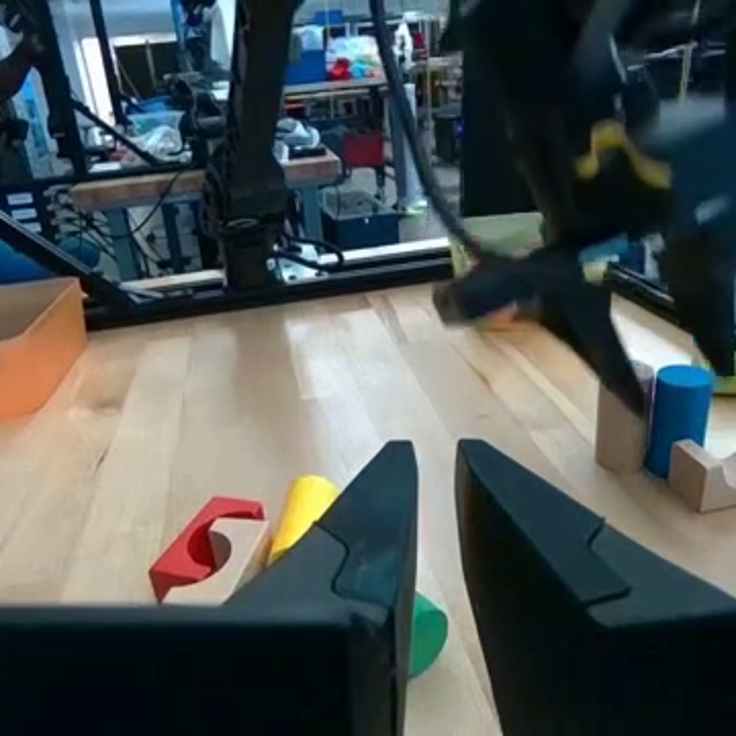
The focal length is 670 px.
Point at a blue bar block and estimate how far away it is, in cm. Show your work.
Position in the image: (681, 387)
Edge pixels: (652, 418), (707, 425)
Apparent size = √((707 - 652)² + (425 - 418)²) = 55 px
Actual size ≈ 2.9 cm
Distance from the camera = focal length × actual size / apparent size = 670 × 2.9 / 55 = 35.3 cm
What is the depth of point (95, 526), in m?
0.396
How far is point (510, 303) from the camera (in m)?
0.293
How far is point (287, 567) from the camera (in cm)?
6.6
